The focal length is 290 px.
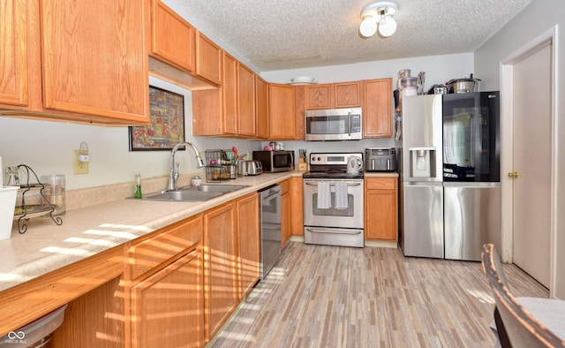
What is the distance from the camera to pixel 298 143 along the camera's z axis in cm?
432

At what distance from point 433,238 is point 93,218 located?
3.05 meters

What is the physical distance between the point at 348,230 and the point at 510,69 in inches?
91.4

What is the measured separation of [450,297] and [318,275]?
1.06 m

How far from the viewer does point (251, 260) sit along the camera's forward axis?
2.25 m

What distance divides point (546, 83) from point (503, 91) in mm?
533

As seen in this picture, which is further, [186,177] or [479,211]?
[479,211]

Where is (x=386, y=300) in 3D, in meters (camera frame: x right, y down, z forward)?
(0.78, 0.96, 2.18)

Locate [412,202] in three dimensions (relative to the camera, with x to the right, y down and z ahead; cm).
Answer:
(140, 31, 309)

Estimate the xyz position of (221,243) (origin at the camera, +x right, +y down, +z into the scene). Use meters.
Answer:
(-0.37, 0.42, 1.75)

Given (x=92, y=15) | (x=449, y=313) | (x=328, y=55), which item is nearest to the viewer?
(x=92, y=15)

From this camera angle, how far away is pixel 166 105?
2242 millimetres

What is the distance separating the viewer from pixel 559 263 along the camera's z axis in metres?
2.09

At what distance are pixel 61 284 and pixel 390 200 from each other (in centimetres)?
321

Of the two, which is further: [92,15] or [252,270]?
[252,270]

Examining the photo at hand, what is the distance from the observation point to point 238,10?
97.4 inches

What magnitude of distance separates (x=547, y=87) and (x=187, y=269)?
298 cm

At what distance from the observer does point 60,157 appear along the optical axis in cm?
144

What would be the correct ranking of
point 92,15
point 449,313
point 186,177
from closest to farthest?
point 92,15, point 449,313, point 186,177

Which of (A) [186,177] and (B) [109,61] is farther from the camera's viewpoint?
(A) [186,177]

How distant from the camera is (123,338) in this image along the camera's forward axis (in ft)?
3.38

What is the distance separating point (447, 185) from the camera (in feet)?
9.79

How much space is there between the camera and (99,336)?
3.43 ft
